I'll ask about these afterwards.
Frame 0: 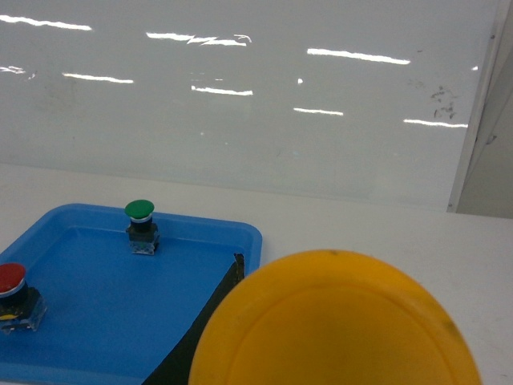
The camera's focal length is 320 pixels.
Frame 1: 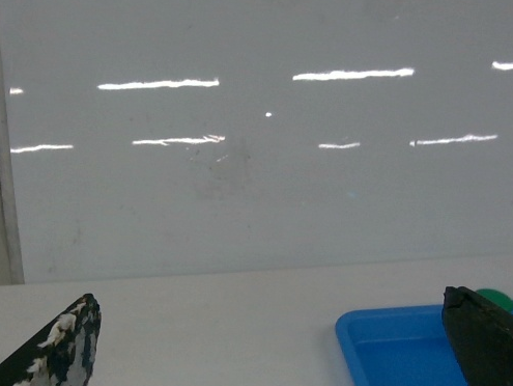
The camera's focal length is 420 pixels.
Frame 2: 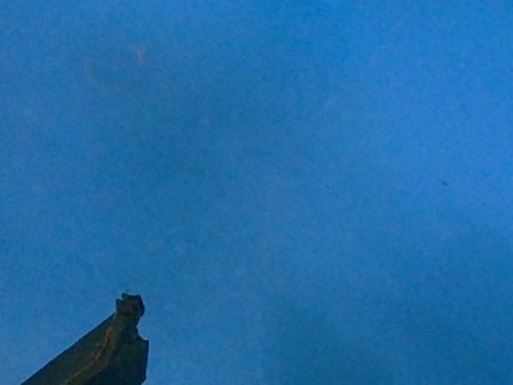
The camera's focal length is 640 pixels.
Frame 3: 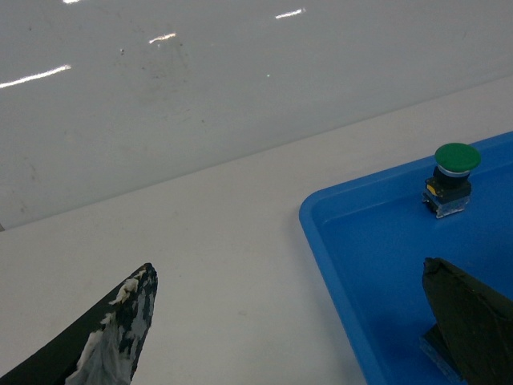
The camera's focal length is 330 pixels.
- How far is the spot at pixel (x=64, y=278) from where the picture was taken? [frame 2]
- 6.9 in, roughly.
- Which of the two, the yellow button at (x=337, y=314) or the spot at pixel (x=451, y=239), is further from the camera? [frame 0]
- The more distant is the spot at pixel (x=451, y=239).
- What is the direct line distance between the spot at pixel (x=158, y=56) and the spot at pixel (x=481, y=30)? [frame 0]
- ~23.0 in
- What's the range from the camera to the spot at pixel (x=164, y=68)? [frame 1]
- I'd say 24.2 in.
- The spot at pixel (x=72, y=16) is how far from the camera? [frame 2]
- Roughly 8.2 in from the viewpoint.
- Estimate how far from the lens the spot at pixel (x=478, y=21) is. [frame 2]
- Approximately 8.1 in.
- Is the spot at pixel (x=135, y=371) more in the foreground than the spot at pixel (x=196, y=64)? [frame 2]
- yes
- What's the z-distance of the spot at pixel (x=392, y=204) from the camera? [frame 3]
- Somewhere near 14.7 in.
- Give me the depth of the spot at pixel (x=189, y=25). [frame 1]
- About 24.0 in.
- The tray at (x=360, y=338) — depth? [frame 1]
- Roughly 18.9 in.
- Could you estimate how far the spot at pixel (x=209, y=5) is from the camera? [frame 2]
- 8.2 in.
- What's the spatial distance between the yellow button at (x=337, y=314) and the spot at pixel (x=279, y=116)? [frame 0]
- About 22.9 in apart.
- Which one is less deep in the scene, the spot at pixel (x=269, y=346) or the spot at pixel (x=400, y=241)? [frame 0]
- The spot at pixel (x=269, y=346) is closer.
